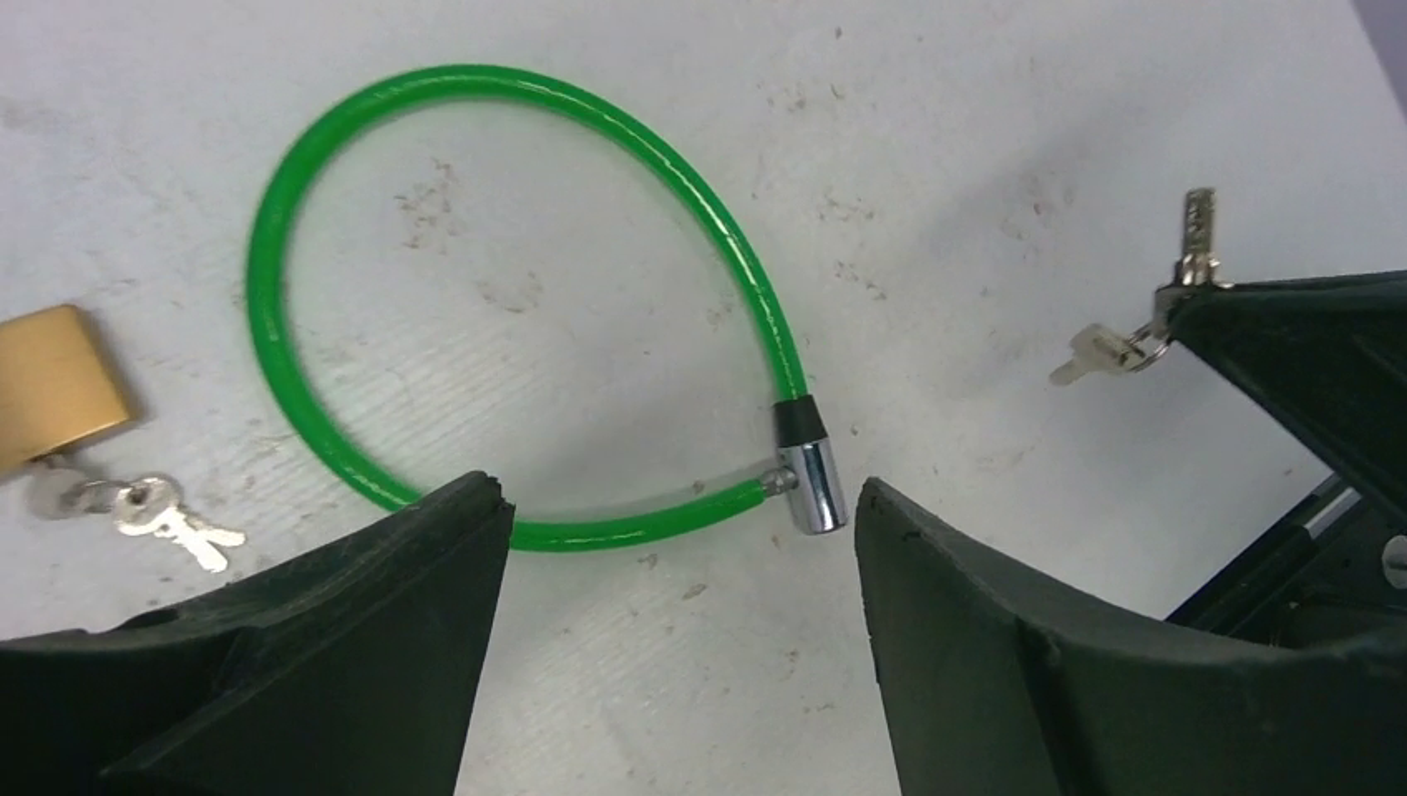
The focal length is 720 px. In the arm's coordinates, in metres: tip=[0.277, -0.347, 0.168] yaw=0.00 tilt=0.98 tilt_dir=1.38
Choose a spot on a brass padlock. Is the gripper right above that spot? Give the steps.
Brass padlock: pixel (65, 402)
Spot straight below the gripper: (591, 473)
Gap right in the picture ~ -0.181 m
Gap up in the picture ~ 0.024 m
Picture right, in the arm's axes = (cos(yaw), sin(yaw)) = (cos(0.00), sin(0.00)) = (1.000, 0.000)
Picture up, in the arm's axes = (-sin(yaw), cos(yaw)) = (0.000, 1.000)
Move = gap right * picture right + gap up * picture up = -0.181 * (1.000, 0.000) + 0.024 * (0.000, 1.000) = (-0.181, 0.024) m
Target = tip + move = (0.277, -0.347) + (-0.181, 0.024) = (0.096, -0.323) m
Distance to move = sqrt((-0.181)**2 + 0.024**2) = 0.183 m
Lined up (within 0.02 m)? 0.183 >= 0.02, so no
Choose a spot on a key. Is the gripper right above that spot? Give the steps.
Key: pixel (148, 513)
Spot straight below the gripper: (591, 473)
Gap right in the picture ~ -0.160 m
Gap up in the picture ~ -0.015 m
Picture right, in the arm's axes = (cos(yaw), sin(yaw)) = (cos(0.00), sin(0.00)) = (1.000, 0.000)
Picture up, in the arm's axes = (-sin(yaw), cos(yaw)) = (0.000, 1.000)
Move = gap right * picture right + gap up * picture up = -0.160 * (1.000, 0.000) + (-0.015) * (0.000, 1.000) = (-0.160, -0.015) m
Target = tip + move = (0.277, -0.347) + (-0.160, -0.015) = (0.117, -0.362) m
Distance to move = sqrt((-0.160)**2 + (-0.015)**2) = 0.161 m
Lined up (within 0.02 m)? 0.161 >= 0.02, so no
